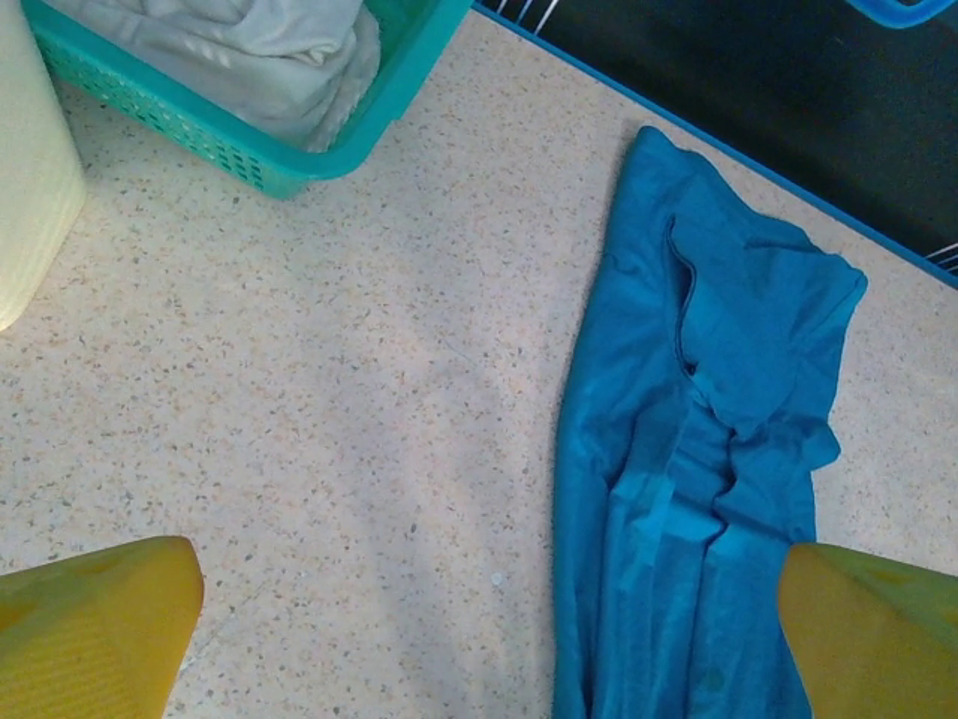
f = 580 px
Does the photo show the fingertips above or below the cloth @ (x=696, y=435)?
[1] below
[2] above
[1] below

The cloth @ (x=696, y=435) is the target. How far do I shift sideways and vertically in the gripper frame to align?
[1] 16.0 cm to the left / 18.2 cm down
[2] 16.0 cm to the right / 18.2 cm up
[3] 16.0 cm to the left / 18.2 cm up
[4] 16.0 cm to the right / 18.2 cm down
[4] 16.0 cm to the right / 18.2 cm down

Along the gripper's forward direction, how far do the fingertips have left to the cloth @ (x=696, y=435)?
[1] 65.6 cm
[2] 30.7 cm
[2] 30.7 cm

